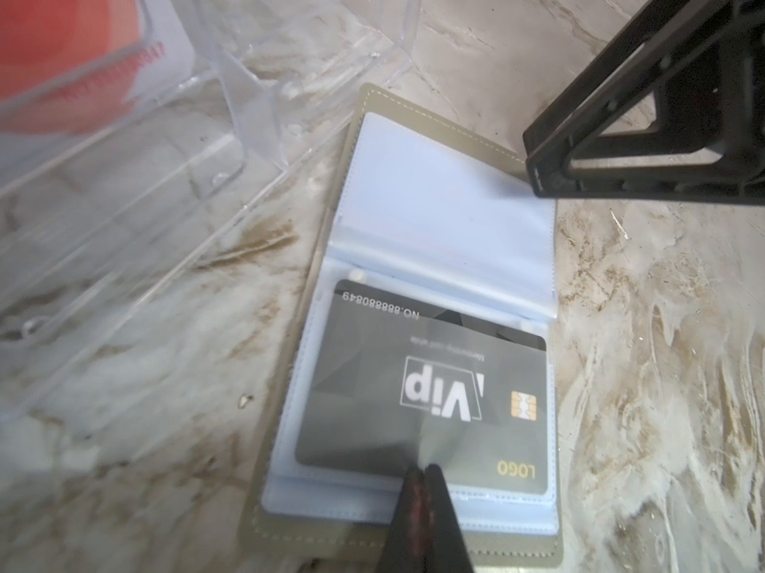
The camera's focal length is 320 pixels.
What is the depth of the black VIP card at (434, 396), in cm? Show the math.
Physical size ~ 8.0 cm
Opposite edges: (315, 369), (546, 422)
Size in pixels = sqrt((546 - 315)**2 + (422 - 369)**2) = 237 px
Depth = focal length * physical size / size in pixels = 320 * 8.0 / 237 = 10.8 cm
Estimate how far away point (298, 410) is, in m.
0.090
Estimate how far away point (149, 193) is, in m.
0.102
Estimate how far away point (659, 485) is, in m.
0.140
